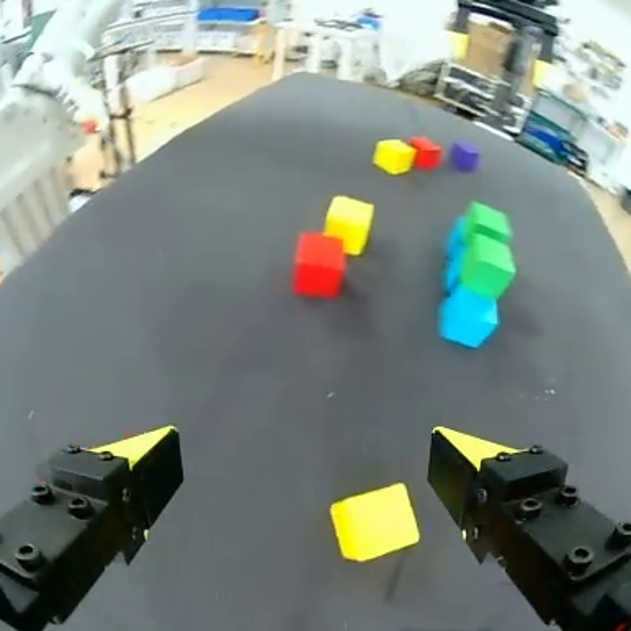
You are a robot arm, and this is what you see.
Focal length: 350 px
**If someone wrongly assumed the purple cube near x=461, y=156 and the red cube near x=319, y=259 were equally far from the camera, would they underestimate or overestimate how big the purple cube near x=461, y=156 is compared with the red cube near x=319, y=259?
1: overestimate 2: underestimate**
2

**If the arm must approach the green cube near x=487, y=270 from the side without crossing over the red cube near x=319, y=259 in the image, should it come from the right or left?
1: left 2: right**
2

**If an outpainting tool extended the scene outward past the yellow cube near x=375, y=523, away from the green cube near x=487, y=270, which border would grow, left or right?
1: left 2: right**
1

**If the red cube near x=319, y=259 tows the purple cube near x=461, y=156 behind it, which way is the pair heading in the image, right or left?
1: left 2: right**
1

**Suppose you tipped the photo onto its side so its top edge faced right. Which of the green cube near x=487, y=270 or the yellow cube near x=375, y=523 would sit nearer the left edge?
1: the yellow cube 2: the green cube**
1

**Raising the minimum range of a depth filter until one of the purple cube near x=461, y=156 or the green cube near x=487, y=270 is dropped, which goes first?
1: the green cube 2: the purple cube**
1

